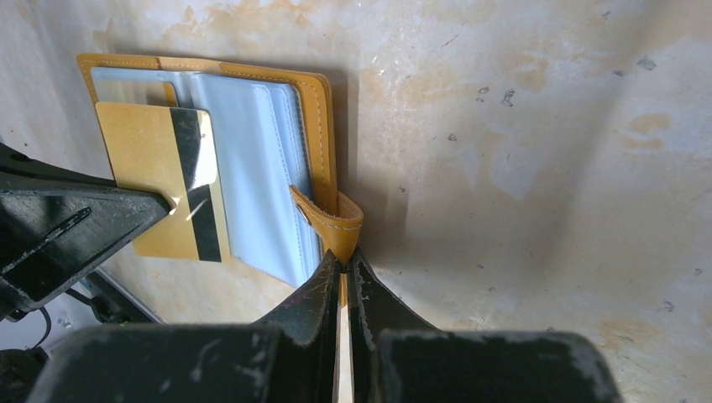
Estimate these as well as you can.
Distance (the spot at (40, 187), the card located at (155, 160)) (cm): 5.4
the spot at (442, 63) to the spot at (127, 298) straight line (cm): 40.0
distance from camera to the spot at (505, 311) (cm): 12.0
